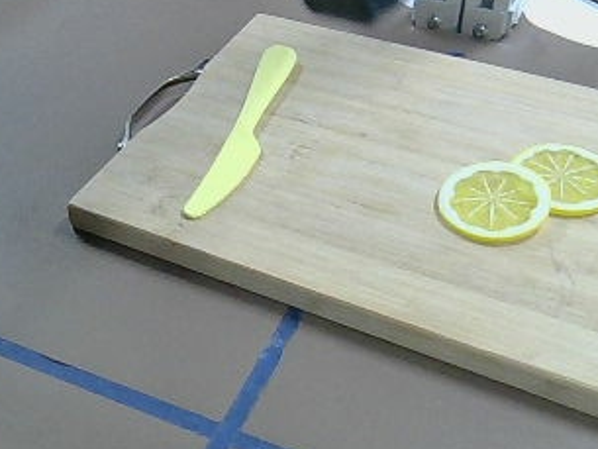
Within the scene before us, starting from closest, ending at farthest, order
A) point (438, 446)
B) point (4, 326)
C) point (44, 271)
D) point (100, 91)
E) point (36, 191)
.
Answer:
point (438, 446) → point (4, 326) → point (44, 271) → point (36, 191) → point (100, 91)

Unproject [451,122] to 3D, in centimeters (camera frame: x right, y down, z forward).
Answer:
(9.0, -6.0, 56.3)

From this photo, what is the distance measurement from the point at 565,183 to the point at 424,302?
0.404ft

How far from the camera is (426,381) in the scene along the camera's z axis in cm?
43.0

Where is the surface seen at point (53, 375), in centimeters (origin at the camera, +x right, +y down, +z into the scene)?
(-11.8, 7.2, 42.3)

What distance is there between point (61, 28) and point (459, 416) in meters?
0.42

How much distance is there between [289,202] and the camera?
1.650 ft

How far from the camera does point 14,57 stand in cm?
63.7

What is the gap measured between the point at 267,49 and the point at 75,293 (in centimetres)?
23.5

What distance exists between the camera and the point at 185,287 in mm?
471

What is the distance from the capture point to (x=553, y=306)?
45.0 centimetres

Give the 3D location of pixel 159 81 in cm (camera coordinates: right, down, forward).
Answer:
(-9.4, -9.7, 61.5)

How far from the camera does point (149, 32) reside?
2.178ft

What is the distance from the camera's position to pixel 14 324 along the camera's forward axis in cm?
44.6

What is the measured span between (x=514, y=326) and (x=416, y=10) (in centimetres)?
29.9

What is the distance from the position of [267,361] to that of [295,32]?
287 mm

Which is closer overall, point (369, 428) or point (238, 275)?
point (369, 428)

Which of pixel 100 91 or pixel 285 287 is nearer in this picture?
pixel 285 287

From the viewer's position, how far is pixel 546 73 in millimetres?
630

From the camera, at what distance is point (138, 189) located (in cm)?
50.9

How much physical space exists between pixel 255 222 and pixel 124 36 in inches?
9.42

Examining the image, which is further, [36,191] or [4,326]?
[36,191]

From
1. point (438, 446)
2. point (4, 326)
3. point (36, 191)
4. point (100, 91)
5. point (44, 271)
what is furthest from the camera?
point (100, 91)
